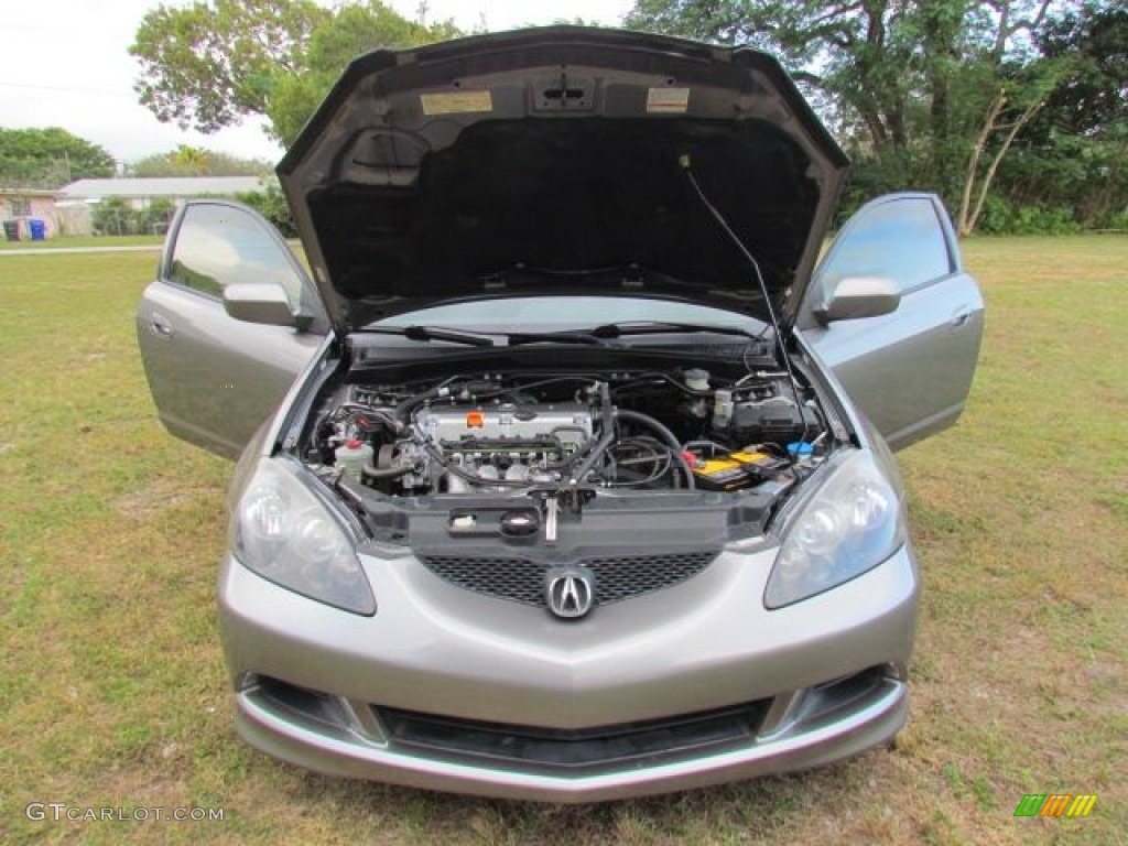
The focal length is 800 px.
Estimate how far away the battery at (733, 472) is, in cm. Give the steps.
Endpoints: (694, 477), (788, 461)
Physical size ≈ 27.6 cm
Size in pixels = √((788 − 694)² + (477 − 461)²) = 95 px
Distance = focal length × physical size / size in pixels = 800 × 27.6 / 95 = 232.4 cm
